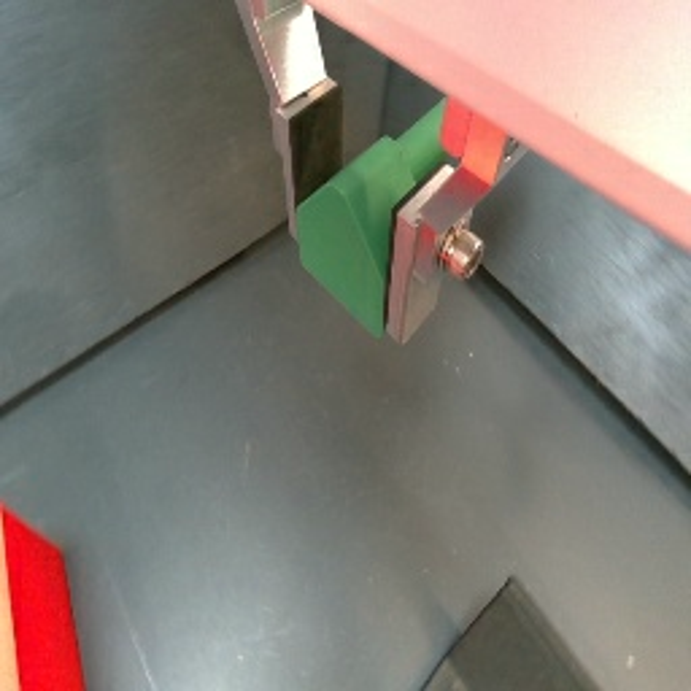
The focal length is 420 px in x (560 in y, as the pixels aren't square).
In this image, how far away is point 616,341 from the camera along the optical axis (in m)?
0.238

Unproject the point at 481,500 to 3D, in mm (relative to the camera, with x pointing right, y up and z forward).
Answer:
(75, -60, 218)

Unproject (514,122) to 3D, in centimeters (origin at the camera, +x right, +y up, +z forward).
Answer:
(2.8, 2.6, 6.6)

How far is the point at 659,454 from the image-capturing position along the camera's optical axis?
0.770 feet

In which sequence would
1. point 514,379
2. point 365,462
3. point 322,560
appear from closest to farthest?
point 322,560 → point 365,462 → point 514,379

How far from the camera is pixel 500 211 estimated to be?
10.72 inches

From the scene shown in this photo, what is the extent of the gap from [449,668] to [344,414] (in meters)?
0.104

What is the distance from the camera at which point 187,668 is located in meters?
0.178

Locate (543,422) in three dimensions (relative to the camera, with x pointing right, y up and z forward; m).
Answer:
(0.118, -0.033, 0.240)

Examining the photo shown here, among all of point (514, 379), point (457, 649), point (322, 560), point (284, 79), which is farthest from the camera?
point (514, 379)

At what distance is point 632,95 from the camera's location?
0.182 ft

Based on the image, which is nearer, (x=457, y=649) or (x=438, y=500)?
(x=457, y=649)

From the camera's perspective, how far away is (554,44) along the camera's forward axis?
0.200ft

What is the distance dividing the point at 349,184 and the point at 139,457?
163 mm

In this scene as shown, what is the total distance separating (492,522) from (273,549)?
11.0 centimetres

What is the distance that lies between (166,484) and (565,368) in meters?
0.235

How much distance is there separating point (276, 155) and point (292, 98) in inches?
6.23

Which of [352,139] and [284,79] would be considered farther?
[352,139]

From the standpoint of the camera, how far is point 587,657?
0.189 metres

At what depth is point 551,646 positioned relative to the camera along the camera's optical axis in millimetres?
158

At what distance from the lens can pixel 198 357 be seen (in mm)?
245

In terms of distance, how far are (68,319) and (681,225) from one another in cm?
25.8
